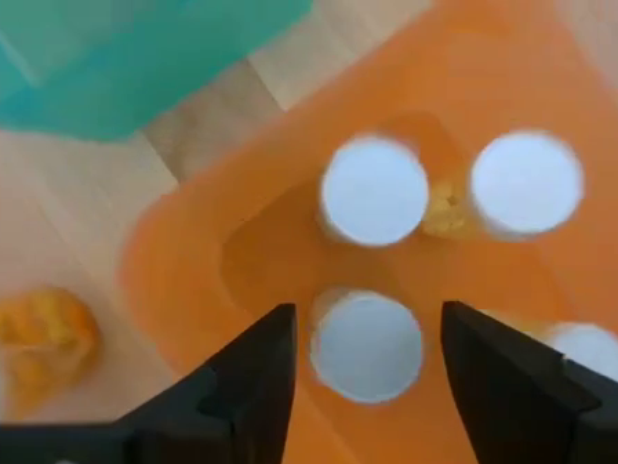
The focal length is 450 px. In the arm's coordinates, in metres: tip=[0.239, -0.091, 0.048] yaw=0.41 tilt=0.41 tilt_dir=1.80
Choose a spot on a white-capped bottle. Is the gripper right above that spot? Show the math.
White-capped bottle: pixel (367, 347)
Where the gripper would land: (372, 325)
Offset right in the picture: about -0.003 m
Offset up in the picture: about -0.004 m
Picture right, in the arm's axes = (cos(yaw), sin(yaw)) = (cos(0.41), sin(0.41)) = (0.917, 0.399)
Picture up, in the arm's axes = (-sin(yaw), cos(yaw)) = (-0.399, 0.917)
Move = offset right * picture right + offset up * picture up = -0.003 * (0.917, 0.399) + (-0.004) * (-0.399, 0.917) = (-0.001, -0.005) m
Target = tip + move = (0.239, -0.091) + (-0.001, -0.005) = (0.238, -0.096) m
Length of the move = sqrt((-0.001)^2 + (-0.005)^2) = 0.005 m
Lined up (within 0.02 m)? 0.005 < 0.02, so yes
